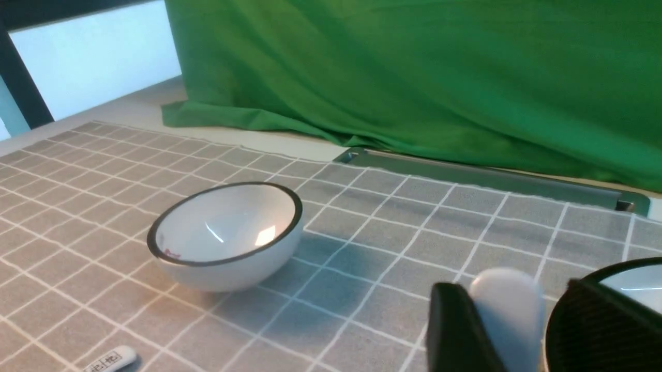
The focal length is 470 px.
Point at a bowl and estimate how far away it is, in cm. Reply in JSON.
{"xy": [224, 236], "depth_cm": 36.9}
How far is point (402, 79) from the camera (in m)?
0.52
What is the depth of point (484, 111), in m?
0.47
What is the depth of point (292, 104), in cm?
60.9
